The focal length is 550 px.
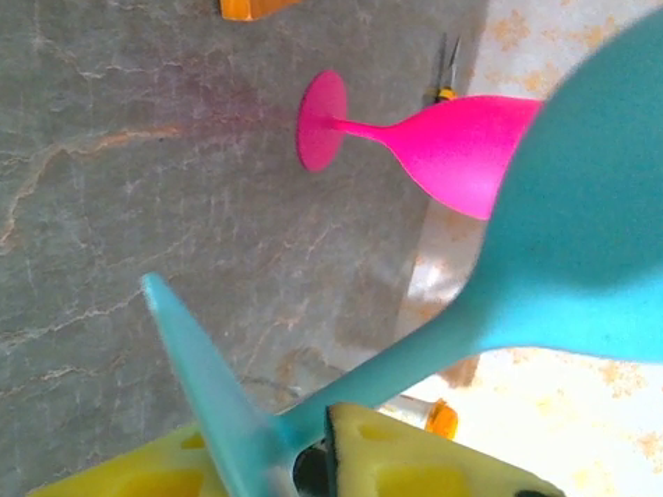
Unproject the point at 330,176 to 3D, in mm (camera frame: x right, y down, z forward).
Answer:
(-2, -59, 451)

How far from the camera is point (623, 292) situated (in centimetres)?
9.1

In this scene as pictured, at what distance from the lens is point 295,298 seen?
1.491 ft

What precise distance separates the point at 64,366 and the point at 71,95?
0.404 ft

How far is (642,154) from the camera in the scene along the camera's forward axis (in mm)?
100

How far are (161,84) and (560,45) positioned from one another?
68.3cm

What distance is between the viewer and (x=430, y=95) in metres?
0.641

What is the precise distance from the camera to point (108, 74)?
225 millimetres

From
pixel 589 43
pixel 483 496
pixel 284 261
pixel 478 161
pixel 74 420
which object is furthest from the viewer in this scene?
pixel 589 43

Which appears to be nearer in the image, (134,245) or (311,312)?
(134,245)

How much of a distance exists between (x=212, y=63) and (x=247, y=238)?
121 mm

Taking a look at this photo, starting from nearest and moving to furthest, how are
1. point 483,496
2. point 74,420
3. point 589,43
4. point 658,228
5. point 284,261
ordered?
point 483,496
point 658,228
point 74,420
point 284,261
point 589,43

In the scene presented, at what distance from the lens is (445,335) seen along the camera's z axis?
10.3 centimetres

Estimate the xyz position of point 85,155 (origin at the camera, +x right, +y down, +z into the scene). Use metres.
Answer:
(-0.105, -0.040, 0.226)

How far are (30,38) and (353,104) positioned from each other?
300mm

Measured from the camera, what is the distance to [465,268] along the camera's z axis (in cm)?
80.4

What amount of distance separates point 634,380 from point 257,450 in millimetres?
755

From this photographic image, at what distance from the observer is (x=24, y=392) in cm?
23.1

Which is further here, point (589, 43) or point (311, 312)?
point (589, 43)

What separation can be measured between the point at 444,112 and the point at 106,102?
0.695ft

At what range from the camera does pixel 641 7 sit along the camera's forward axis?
73.3 centimetres

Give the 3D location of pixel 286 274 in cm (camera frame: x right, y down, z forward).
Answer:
(-3.5, 2.0, 42.9)

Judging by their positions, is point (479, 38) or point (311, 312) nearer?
point (311, 312)
